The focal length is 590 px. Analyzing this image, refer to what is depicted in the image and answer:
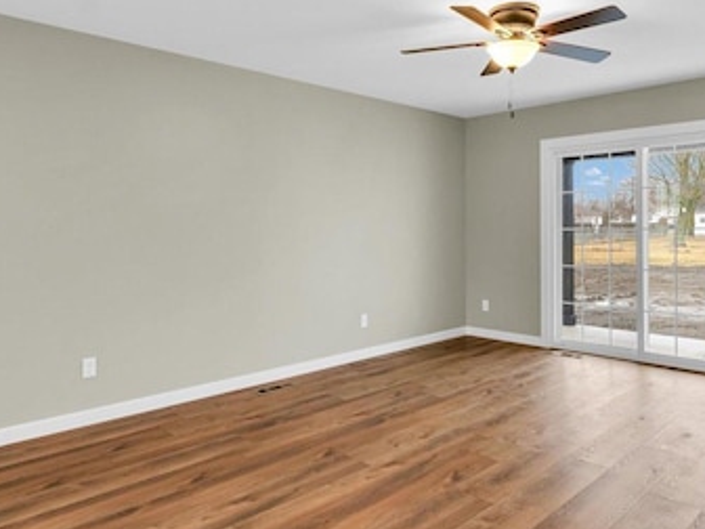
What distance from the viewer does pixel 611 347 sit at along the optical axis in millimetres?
5448

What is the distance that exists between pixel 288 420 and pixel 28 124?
2.41 m

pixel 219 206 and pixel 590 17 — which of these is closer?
pixel 590 17

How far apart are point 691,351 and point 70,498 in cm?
473

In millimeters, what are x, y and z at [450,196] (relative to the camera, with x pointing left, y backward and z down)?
(-1092, -6373, -765)

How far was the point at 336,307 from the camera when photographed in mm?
5368

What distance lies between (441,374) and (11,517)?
10.3 feet

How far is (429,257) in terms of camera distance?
620 centimetres

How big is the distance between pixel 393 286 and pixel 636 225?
235 cm

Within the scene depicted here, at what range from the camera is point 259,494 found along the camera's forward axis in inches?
114

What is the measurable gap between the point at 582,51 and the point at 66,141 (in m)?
3.17

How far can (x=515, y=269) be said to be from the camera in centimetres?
613

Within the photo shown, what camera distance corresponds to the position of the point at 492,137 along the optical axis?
6225 mm

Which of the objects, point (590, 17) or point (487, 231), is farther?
point (487, 231)

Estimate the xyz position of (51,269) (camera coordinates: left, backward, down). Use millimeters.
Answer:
(1812, -3733, 15)

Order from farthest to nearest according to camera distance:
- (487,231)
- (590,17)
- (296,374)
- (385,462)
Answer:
(487,231) → (296,374) → (385,462) → (590,17)

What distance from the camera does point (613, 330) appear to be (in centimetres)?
546

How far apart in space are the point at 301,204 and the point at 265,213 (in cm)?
37

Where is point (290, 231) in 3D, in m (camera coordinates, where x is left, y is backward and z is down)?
(0.50, -4.96, -0.29)

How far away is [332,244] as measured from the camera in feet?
17.3

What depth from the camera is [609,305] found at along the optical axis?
18.0 ft

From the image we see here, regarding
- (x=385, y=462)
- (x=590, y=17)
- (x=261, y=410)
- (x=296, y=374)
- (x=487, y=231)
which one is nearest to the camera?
(x=590, y=17)

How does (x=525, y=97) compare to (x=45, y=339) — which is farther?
(x=525, y=97)
